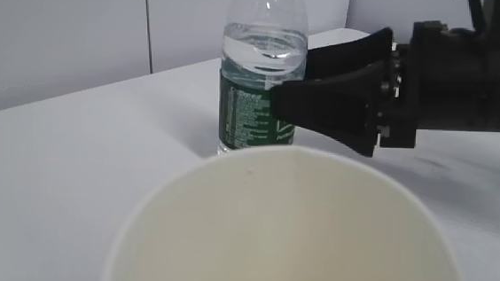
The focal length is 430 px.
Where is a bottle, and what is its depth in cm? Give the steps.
Position in the image: (265, 38)
Edges: (221, 69), (304, 71)
Apparent size = √((304 - 221)² + (71 - 69)²) = 83 px
Real size ≈ 5.4 cm
Distance = focal length · real size / apparent size = 430 · 5.4 / 83 = 28.0 cm
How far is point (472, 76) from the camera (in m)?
0.253
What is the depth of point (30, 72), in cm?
39.1
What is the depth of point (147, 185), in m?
0.302
